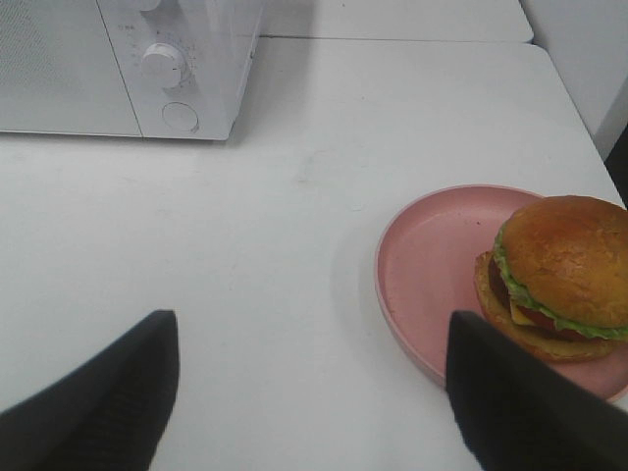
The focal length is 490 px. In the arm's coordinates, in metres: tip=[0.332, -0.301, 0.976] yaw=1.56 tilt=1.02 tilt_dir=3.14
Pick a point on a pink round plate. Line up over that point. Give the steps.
Pink round plate: at (442, 266)
Spot straight below the gripper: below the image
Error right in the image ≈ 0.114 m
Error up in the image ≈ 0.171 m
Image right, in the arm's axes = (cos(yaw), sin(yaw)) = (cos(1.56), sin(1.56)) = (0.011, 1.000)
Image up, in the arm's axes = (-sin(yaw), cos(yaw)) = (-1.000, 0.011)
Move = error right · image right + error up · image up = 0.114 · (0.011, 1.000) + 0.171 · (-1.000, 0.011) = (-0.170, 0.116) m
Goal = tip + move = (0.332, -0.301) + (-0.170, 0.116) = (0.162, -0.185) m
Length of the move = √((-0.170)² + 0.116²) = 0.206 m
Lined up to begin with (within 0.02 m)? 0.206 ≥ 0.02, so no
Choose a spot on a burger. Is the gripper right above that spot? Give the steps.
Burger: at (564, 276)
Spot straight below the gripper: below the image
Error right in the image ≈ 0.163 m
Error up in the image ≈ 0.111 m
Image right, in the arm's axes = (cos(yaw), sin(yaw)) = (cos(1.56), sin(1.56)) = (0.011, 1.000)
Image up, in the arm's axes = (-sin(yaw), cos(yaw)) = (-1.000, 0.011)
Move = error right · image right + error up · image up = 0.163 · (0.011, 1.000) + 0.111 · (-1.000, 0.011) = (-0.109, 0.164) m
Goal = tip + move = (0.332, -0.301) + (-0.109, 0.164) = (0.223, -0.137) m
Length of the move = √((-0.109)² + 0.164²) = 0.197 m
Lined up (within 0.02 m)? 0.197 ≥ 0.02, so no
